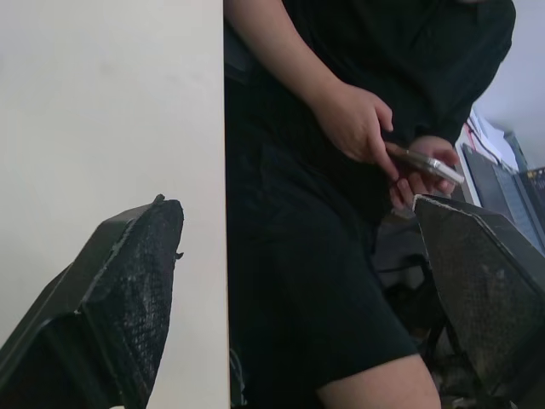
Measured from the camera, pixel (493, 250) is seven centimetres away.
The camera is separated from pixel (411, 157) by forty-six centimetres.
Between pixel (257, 152) and pixel (143, 211), the lens is nearest to pixel (143, 211).
The distance from the camera to pixel (318, 35) is fifty-seven centimetres.
